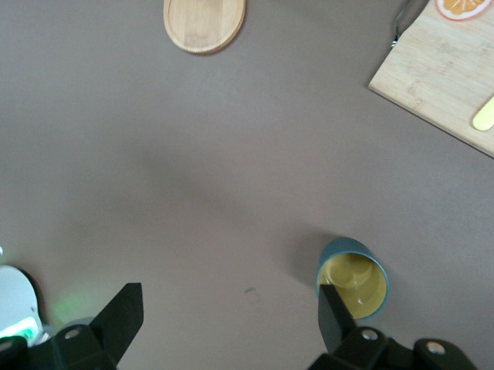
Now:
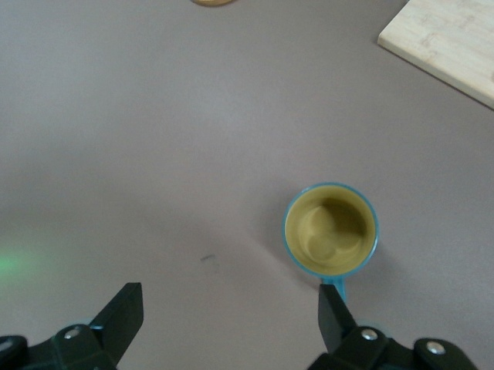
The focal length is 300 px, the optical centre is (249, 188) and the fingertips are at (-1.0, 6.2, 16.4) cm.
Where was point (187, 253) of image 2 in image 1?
[230, 287]
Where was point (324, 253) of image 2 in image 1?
[343, 278]
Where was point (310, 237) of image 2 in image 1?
[331, 267]
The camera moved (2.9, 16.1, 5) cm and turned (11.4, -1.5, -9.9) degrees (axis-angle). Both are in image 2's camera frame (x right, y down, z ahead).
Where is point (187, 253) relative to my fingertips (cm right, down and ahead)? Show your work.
Match in image 1: (230, 287)
Lens distortion: small
Without the rotation = (230, 287) rotated by (-11.4, 1.5, 9.9) degrees = (213, 354)
Shift in y = 354 - 253 = 101 px
Pixels from centre = 354 - 188 = 166 px
Depth = (focal length * move down - pixels from centre * move ahead) / shift = (300 * 16.1 - 166 * 5) / 101 = (4830 - 830) / 101 = 4000 / 101 = 39.6 cm
Right of the camera = (x - centre x) * depth / focal length = (187 - 249) * 39.6 / 300 = -8.2 cm
Down from the camera = (y - centre y) * depth / focal length = (253 - 188) * 39.6 / 300 = 8.6 cm
Offset = (right, down, depth) - fingertips = (-8.2, 8.6, 39.6) - (-1.0, 6.2, 16.4) = (-7.2, 2.4, 23.2) cm
Between the fingers? no
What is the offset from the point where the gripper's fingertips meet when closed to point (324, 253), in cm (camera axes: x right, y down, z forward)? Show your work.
Match in image 1: (343, 278)
Lens distortion: small
Without the rotation = (343, 278) rotated by (-11.4, 1.5, 9.9) degrees = (337, 367)
Shift in y = 367 - 253 = 114 px
Pixels from centre = 367 - 188 = 179 px
Depth = (focal length * move down - pixels from centre * move ahead) / shift = (300 * 16.1 - 179 * 5) / 114 = (4830 - 895) / 114 = 3935 / 114 = 34.5 cm
Right of the camera = (x - centre x) * depth / focal length = (324 - 249) * 34.5 / 300 = 8.6 cm
Down from the camera = (y - centre y) * depth / focal length = (253 - 188) * 34.5 / 300 = 7.5 cm
Offset = (right, down, depth) - fingertips = (8.6, 7.5, 34.5) - (-1.0, 6.2, 16.4) = (9.6, 1.3, 18.1) cm
Between the fingers? no
